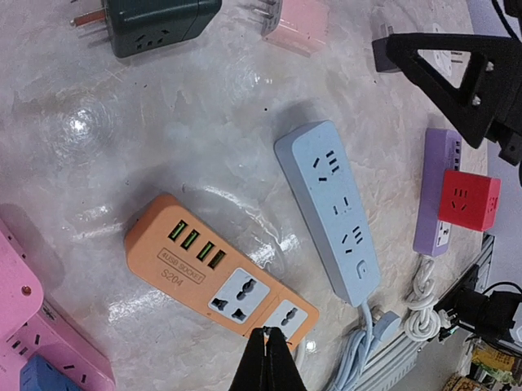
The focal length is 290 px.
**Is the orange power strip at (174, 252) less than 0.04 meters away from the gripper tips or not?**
Nope

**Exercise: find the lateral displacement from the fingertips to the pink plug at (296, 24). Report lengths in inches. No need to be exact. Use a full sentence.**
The left-right offset of the pink plug at (296, 24) with respect to the end effector is 1 inch right.

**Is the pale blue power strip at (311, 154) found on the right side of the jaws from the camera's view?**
Yep

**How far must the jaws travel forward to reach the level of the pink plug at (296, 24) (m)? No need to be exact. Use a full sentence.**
To be level with the pink plug at (296, 24), the gripper must still advance 0.15 meters.

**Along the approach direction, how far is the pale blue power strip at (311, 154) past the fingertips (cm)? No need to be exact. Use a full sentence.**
Measured along the approach axis, the fingertips are short of the pale blue power strip at (311, 154) by 13 centimeters.

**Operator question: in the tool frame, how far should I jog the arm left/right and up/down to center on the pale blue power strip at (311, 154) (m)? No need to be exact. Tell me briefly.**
You'd move 0.03 meters right and 0.03 meters up.

